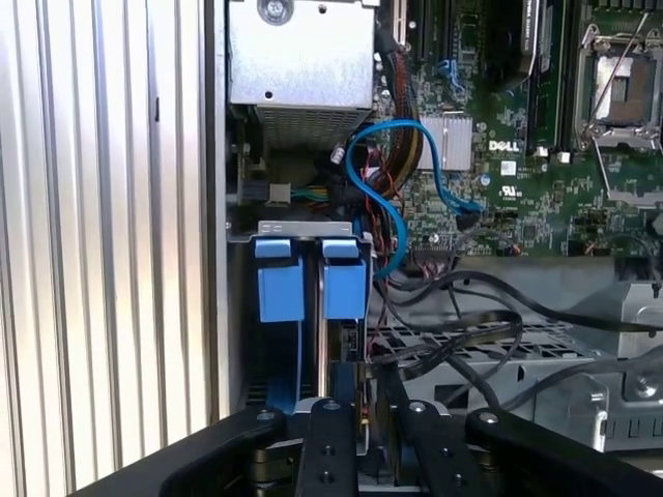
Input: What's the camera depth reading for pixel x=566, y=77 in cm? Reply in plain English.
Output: Relative to the camera, pixel x=566, y=77 sits at a depth of 32.9 cm.
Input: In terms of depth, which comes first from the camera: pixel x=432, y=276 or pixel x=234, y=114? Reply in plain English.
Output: Of pixel x=234, y=114 and pixel x=432, y=276, the one nearer the lens is pixel x=234, y=114.
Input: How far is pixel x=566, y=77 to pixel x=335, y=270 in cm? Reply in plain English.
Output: The distance separating pixel x=566, y=77 and pixel x=335, y=270 is roughly 27.6 cm.
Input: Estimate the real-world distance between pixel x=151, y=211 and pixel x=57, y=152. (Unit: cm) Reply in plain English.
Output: The Euclidean distance from pixel x=151, y=211 to pixel x=57, y=152 measures 8.1 cm.
